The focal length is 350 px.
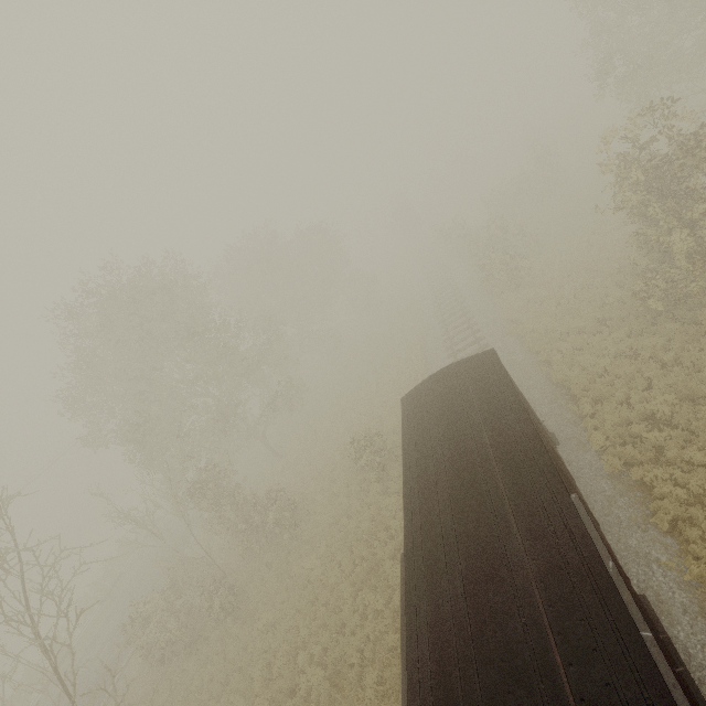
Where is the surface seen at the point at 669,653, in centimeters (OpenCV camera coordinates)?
(557, 530, 622)

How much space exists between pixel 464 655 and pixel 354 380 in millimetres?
24519

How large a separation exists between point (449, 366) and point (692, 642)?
26.1 feet

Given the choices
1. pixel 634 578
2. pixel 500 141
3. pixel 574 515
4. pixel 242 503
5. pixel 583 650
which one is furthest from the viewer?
pixel 500 141

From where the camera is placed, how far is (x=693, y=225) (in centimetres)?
1184

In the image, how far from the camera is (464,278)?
3017 centimetres

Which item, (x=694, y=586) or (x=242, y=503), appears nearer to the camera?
(x=694, y=586)

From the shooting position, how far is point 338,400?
28.7 metres

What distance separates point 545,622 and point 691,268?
1264cm

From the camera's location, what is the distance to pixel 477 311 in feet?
78.9

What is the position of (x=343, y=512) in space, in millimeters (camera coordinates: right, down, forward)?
(-473, 8043, 17812)

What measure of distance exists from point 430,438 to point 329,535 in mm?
10834

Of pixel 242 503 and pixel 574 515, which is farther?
pixel 242 503

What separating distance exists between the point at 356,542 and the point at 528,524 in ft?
38.9

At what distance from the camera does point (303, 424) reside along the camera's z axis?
96.2 ft

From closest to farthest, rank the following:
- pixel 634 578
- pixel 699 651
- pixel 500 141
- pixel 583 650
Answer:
pixel 583 650, pixel 699 651, pixel 634 578, pixel 500 141

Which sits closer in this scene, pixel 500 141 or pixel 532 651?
pixel 532 651

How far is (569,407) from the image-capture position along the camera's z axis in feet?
45.3

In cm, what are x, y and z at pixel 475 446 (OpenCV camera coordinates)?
(281, 213, 808)

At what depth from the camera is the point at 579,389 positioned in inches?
562

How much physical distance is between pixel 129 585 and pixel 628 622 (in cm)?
3424

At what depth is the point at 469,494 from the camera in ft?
23.7
